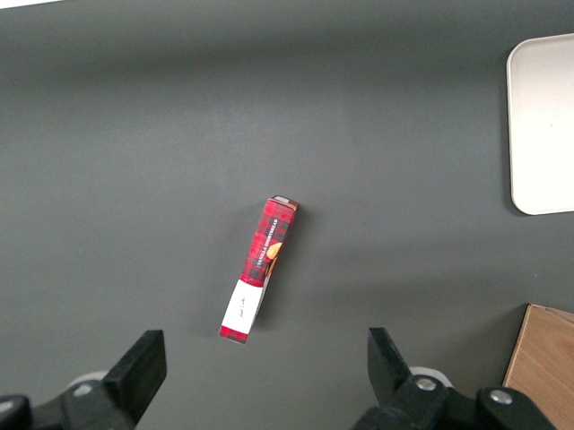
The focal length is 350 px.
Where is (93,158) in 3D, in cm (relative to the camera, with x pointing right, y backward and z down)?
(-31.7, -56.1, -10.0)

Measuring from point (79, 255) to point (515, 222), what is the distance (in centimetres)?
71.0

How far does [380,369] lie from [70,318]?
2.081 feet

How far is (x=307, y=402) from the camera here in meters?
0.60

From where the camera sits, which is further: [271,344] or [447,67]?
[271,344]

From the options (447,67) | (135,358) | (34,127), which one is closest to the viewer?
(135,358)

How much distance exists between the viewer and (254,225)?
0.56 m

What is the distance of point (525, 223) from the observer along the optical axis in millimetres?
545

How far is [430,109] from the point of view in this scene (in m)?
0.53

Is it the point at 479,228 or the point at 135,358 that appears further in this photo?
the point at 479,228

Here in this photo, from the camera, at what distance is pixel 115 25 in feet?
1.76

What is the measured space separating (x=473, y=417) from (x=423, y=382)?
0.048 ft

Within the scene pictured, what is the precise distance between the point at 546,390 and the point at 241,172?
1.787 feet

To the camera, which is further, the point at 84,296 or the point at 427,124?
the point at 84,296

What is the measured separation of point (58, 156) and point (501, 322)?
0.77 metres

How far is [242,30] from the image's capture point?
1.736ft

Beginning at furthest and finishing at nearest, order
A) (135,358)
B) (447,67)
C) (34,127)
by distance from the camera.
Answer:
1. (34,127)
2. (447,67)
3. (135,358)

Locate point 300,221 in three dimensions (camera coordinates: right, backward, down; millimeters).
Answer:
(18, -558, 3)

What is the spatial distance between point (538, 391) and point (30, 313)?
0.82m

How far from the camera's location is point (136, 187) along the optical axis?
563 millimetres

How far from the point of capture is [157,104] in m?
0.55

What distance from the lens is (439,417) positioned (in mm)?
89

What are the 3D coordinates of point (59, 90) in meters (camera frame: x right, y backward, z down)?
(-0.366, -0.550, -0.205)
